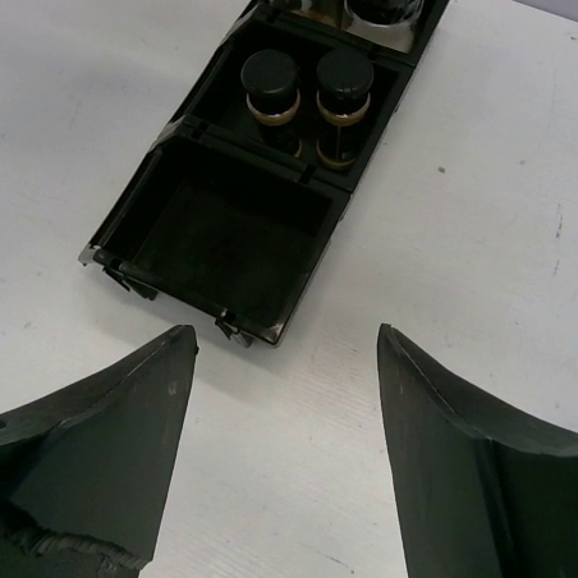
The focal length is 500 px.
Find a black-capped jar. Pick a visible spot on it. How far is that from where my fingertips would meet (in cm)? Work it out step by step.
Where the fingertips would meet: at (284, 339), depth ≈ 14.9 cm
Black-capped jar: at (270, 77), depth ≈ 35.1 cm
Ahead = object depth − fingertip depth = 35.1 − 14.9 = 20.2 cm
Right of the fingertips ≈ -1.9 cm
Down from the fingertips ≈ -16.2 cm
Straight-line distance = √(ahead² + right² + down²) = √(20.2² + (-1.9)² + (-16.2)²) = 26.0 cm
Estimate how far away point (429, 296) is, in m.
0.409
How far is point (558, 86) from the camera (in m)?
0.473
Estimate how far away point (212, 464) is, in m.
0.371
